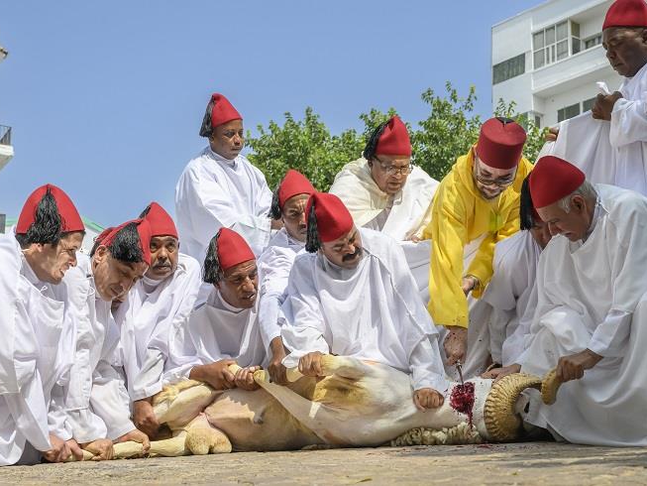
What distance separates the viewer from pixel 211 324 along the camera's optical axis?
6805mm

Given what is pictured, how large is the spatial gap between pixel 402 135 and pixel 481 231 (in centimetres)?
122

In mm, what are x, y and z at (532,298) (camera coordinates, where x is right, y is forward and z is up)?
(1348, 6502, -355)

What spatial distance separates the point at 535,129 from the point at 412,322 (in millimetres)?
16941

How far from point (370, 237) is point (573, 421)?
1.73m

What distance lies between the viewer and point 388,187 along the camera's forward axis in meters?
8.01

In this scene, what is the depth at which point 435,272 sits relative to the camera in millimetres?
6568

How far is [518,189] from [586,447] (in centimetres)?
246

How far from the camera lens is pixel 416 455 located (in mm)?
4948

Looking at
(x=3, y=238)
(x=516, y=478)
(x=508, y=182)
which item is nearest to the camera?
(x=516, y=478)

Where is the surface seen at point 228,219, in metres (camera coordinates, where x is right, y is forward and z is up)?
(-0.77, 8.30, 0.19)

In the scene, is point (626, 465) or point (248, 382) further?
point (248, 382)

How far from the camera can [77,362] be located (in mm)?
6077

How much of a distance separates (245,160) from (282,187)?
141 centimetres

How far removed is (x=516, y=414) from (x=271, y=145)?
17.0 metres

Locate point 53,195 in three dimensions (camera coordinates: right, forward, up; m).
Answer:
(-1.56, 5.94, 0.27)

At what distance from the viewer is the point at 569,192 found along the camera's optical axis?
5.49 m

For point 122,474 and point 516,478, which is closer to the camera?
point 516,478

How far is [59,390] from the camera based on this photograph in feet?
19.8

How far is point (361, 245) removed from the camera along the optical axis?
632cm

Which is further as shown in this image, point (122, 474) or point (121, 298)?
point (121, 298)

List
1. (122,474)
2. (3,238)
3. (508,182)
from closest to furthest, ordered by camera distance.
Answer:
(122,474) < (3,238) < (508,182)

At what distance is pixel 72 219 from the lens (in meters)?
5.97
